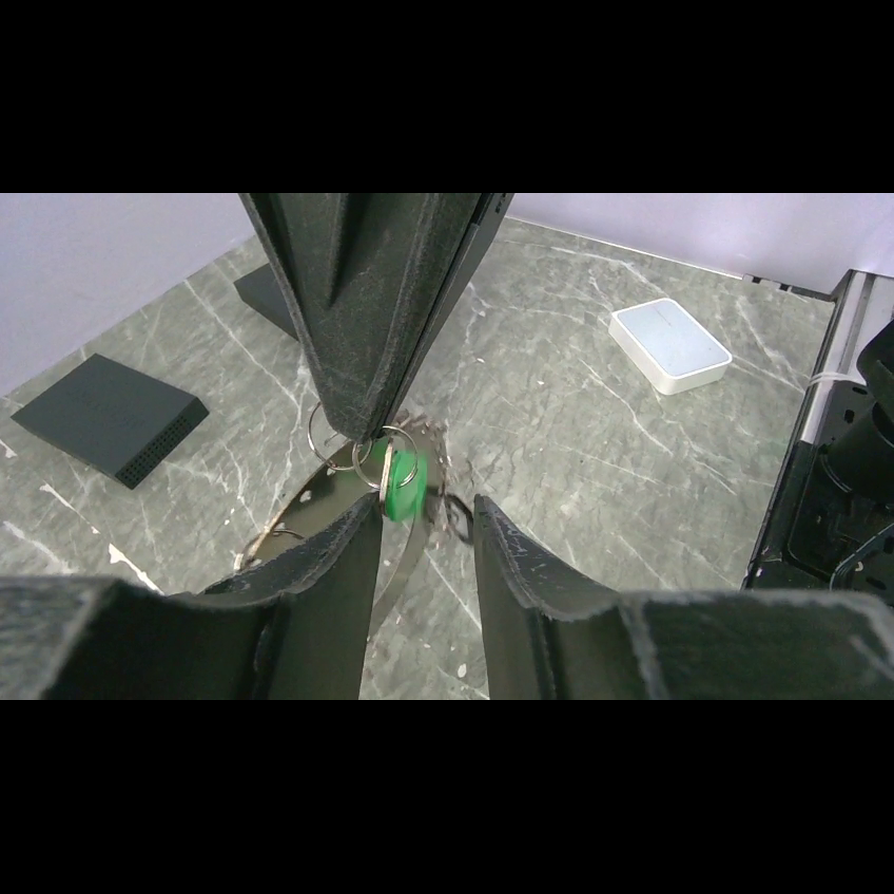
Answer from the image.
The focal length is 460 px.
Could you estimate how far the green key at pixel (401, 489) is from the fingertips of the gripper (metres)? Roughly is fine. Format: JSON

{"value_m": 0.01}

